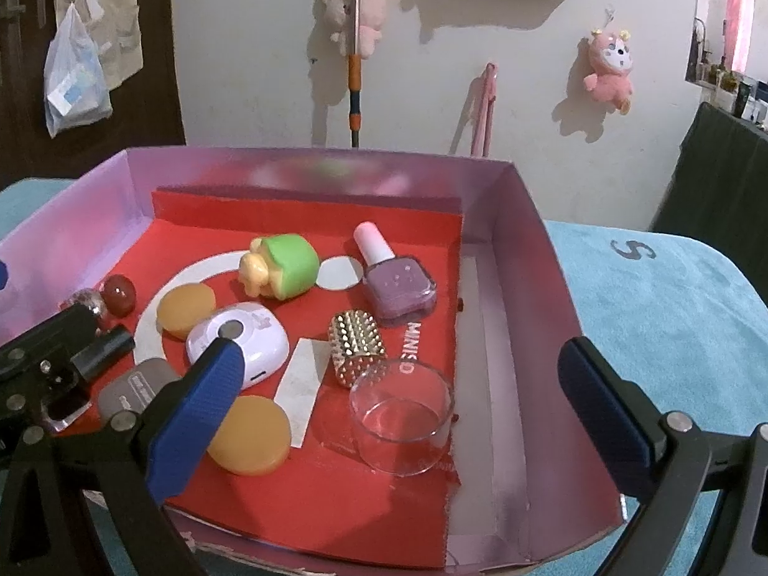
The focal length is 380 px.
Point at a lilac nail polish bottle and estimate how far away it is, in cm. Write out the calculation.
Pixel: (400, 289)
Edge pixels: (363, 280), (418, 260)
Apparent size = √((418 - 363)² + (280 - 260)²) = 59 px
Actual size ≈ 3.3 cm
Distance = focal length × actual size / apparent size = 380 × 3.3 / 59 = 21.3 cm
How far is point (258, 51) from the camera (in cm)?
106.7
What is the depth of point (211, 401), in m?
0.085
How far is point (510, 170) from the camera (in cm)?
23.6
